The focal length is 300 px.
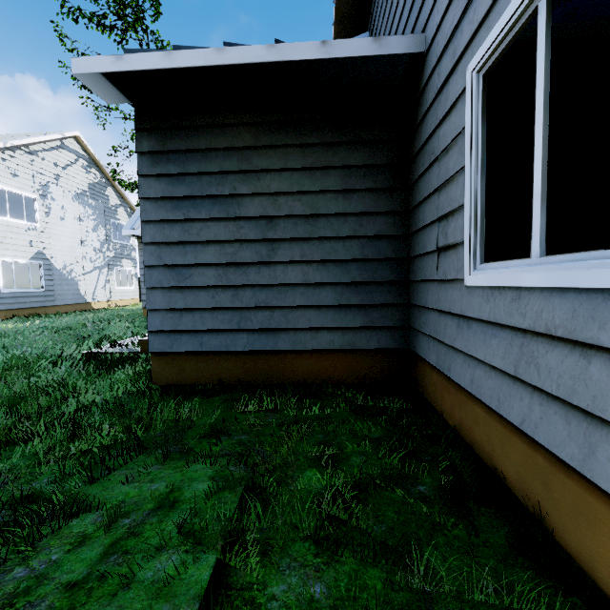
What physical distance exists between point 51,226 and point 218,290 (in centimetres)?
1661

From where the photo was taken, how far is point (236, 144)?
332cm

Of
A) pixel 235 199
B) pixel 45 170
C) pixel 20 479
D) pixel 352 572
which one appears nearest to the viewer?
pixel 352 572

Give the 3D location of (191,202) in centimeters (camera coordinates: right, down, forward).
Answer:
(-127, -114, 340)

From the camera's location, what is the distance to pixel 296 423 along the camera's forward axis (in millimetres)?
2580

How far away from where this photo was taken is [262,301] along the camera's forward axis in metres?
3.44

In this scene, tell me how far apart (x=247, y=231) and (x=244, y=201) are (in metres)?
0.32

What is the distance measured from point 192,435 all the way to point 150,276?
1.88m

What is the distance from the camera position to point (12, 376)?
13.7ft

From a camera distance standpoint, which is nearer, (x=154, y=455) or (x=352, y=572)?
(x=352, y=572)

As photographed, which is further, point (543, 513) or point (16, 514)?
point (16, 514)

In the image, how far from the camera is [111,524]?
156cm

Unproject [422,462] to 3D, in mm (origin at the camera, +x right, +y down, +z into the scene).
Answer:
(734, 984, 1902)

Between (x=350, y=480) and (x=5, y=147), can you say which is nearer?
(x=350, y=480)

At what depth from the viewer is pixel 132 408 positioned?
10.7 ft

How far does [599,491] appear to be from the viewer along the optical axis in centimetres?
111

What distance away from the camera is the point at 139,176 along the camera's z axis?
3.42 metres

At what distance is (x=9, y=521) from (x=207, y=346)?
6.74 feet

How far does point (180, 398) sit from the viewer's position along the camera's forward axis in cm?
320

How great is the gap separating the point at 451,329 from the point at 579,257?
3.88 ft

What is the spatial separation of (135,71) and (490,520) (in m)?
4.36

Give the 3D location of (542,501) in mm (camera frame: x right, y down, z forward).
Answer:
(1096, 907, 1405)

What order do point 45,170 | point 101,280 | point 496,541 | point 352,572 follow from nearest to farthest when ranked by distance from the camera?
point 352,572, point 496,541, point 45,170, point 101,280
